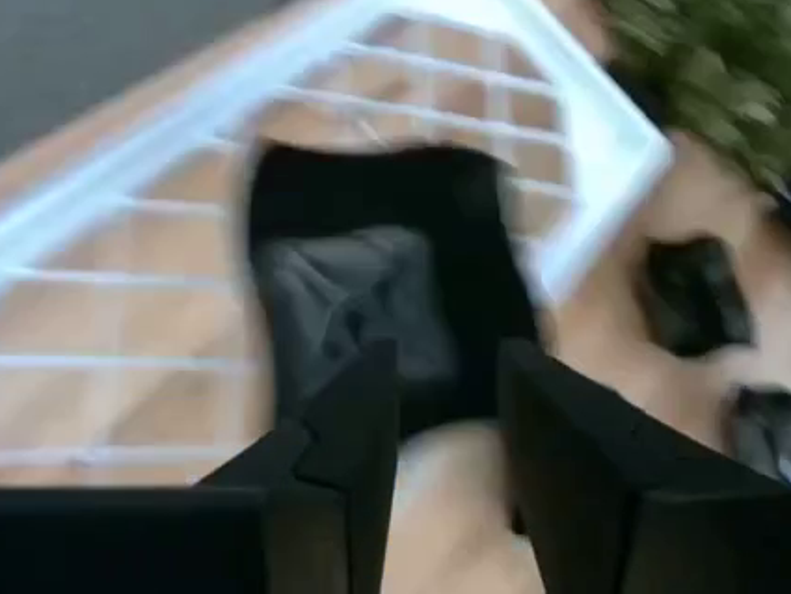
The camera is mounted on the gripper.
<question>Can you confirm the plant seen at (767, 10) lies to the right of the end effector?</question>
<answer>Yes.</answer>
<question>Report the distance the plant seen at (767, 10) lies ahead of the fingertips along the gripper's heading. Round it.</question>
<answer>Looks like 23 cm.</answer>
